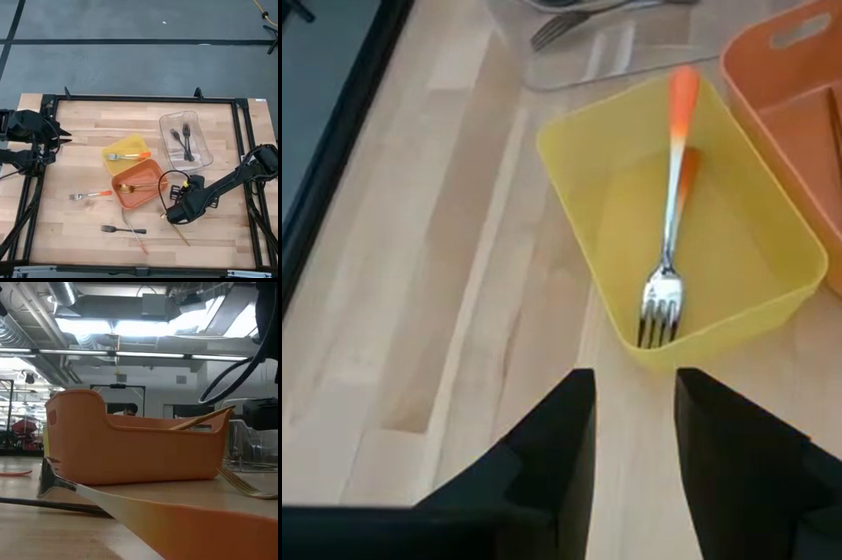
What's the camera depth reading for the yellow tray at x=611, y=199, in millimeters? Return JSON. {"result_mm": 444}
Point x=403, y=73 is how far from the camera, in millimeters? Return JSON. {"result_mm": 561}
In the actual world, the orange-handled fork at x=673, y=199 is how far from point x=730, y=528, in millimeters? Return JSON. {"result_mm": 325}
